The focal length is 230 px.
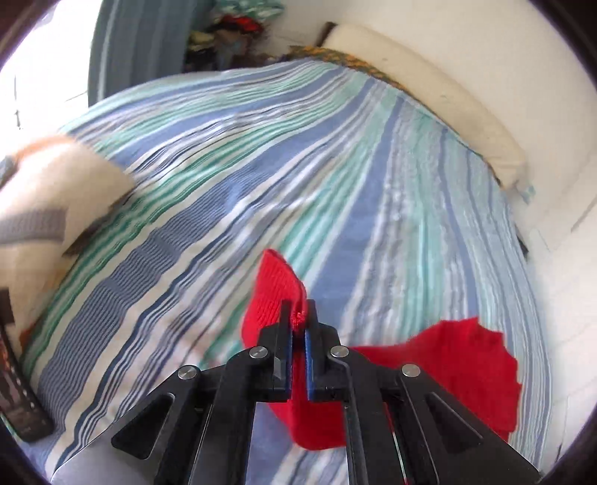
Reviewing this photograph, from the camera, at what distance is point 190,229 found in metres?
0.25

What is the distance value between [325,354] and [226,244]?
0.21 metres

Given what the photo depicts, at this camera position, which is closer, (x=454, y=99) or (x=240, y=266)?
(x=240, y=266)

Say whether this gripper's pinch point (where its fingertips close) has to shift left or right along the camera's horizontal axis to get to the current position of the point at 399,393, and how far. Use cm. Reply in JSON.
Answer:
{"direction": "right", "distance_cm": 3.3}

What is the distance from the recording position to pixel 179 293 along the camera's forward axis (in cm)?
20.6

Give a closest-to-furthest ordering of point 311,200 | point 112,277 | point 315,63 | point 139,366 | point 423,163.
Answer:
point 139,366 < point 112,277 < point 311,200 < point 423,163 < point 315,63

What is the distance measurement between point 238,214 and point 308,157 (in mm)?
229

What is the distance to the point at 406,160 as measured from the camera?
730 millimetres

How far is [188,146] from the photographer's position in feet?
1.10

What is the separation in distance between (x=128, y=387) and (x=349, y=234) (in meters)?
0.34

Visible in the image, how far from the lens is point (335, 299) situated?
0.27 meters

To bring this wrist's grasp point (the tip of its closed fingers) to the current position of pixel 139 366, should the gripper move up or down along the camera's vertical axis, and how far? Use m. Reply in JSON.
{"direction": "down", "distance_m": 0.071}

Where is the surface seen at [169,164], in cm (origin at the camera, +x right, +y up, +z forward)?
(-19.3, 12.7, 29.7)

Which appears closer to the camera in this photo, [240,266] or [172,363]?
[172,363]

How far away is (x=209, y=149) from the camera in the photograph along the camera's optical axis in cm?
35.1

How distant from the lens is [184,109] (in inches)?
16.00

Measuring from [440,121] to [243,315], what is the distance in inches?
59.71

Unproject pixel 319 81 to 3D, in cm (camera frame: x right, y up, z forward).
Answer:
(11.5, 81.0, 90.5)

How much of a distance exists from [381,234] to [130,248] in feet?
1.23

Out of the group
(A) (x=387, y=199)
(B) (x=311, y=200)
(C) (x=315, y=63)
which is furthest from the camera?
(C) (x=315, y=63)

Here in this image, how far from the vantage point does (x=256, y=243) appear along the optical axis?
278 mm

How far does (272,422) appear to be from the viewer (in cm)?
16.4

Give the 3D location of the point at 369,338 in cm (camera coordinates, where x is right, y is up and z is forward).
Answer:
(8.8, -10.9, 25.1)

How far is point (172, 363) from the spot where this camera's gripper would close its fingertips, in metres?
0.13

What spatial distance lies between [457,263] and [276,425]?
1.616 ft

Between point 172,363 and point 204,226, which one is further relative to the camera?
point 204,226

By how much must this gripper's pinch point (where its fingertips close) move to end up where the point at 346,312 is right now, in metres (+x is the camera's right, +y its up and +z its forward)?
(0.061, -0.043, 0.133)
